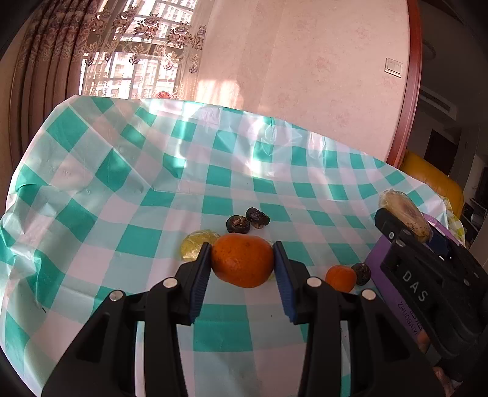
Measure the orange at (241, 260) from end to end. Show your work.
Actual span ≈ 3.6 cm
Edge pixels: (211, 256), (273, 265)
Span in the image = √((273 − 211)² + (265 − 256)²) = 63 px
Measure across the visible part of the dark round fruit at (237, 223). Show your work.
Actual span ≈ 3.7 cm
Edge pixels: (226, 223), (250, 225)
Span in the image = √((250 − 226)² + (225 − 223)²) = 24 px
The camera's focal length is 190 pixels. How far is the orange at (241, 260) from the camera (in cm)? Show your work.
Distance from the camera = focal length × actual span / span in the image = 190 × 3.6 / 63 = 10.9 cm
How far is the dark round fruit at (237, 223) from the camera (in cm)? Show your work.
Distance from the camera = focal length × actual span / span in the image = 190 × 3.7 / 24 = 29.3 cm
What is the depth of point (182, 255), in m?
0.220
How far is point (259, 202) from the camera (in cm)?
39.7
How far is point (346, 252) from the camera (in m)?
0.303
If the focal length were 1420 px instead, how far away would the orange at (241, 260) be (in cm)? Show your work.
Distance from the camera = focal length × actual span / span in the image = 1420 × 3.6 / 63 = 81.1 cm
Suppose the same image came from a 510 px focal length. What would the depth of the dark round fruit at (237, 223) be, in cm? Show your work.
Distance from the camera = focal length × actual span / span in the image = 510 × 3.7 / 24 = 78.6 cm
